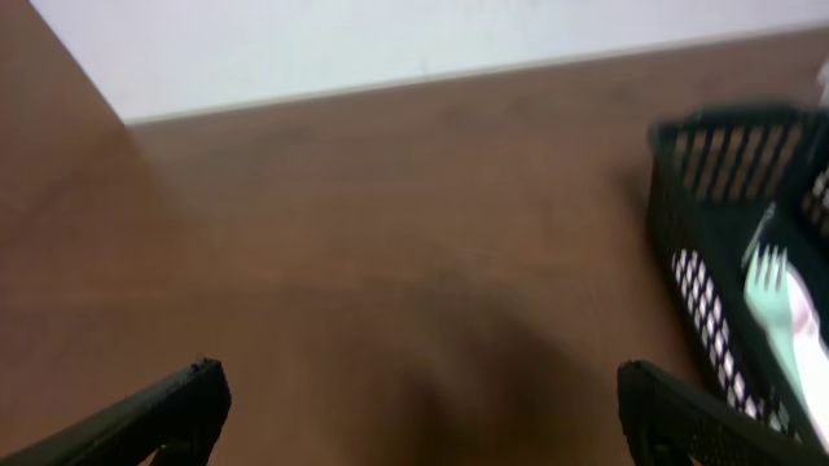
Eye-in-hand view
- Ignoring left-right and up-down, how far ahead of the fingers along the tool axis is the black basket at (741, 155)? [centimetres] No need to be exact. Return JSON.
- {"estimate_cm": 23}
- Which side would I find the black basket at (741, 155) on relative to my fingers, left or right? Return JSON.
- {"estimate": "right"}
